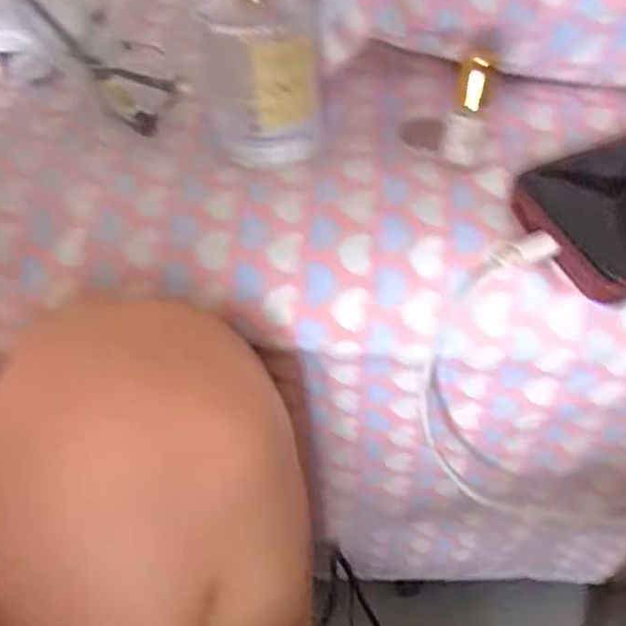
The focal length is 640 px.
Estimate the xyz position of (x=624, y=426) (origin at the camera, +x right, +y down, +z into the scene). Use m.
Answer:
(0.162, 0.059, 0.317)

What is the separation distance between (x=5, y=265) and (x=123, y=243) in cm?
5.2

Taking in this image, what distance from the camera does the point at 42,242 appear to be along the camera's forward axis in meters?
0.293

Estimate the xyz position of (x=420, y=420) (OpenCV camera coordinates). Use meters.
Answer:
(0.057, 0.057, 0.330)

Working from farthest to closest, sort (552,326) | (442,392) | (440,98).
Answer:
(440,98), (442,392), (552,326)

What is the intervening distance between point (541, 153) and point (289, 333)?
0.513ft

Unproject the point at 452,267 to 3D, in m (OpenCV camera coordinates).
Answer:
(0.062, -0.019, 0.280)

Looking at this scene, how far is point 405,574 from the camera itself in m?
0.515

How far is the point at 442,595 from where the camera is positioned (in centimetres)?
60.7

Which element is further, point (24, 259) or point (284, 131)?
point (284, 131)

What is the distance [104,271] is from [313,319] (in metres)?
0.093

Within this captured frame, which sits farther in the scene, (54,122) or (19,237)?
(54,122)

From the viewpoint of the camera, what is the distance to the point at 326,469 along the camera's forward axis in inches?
14.78

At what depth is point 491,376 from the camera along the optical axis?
0.963 ft

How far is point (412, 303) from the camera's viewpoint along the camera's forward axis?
0.279 metres

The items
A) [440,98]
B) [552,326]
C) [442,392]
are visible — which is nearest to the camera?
[552,326]

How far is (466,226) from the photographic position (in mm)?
289

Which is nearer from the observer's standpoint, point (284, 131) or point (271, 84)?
point (271, 84)

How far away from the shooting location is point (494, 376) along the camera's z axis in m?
0.293

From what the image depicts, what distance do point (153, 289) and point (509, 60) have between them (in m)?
0.207

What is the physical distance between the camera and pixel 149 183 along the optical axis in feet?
0.996

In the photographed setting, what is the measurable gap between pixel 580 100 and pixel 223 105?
191 mm

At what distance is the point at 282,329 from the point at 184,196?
76mm
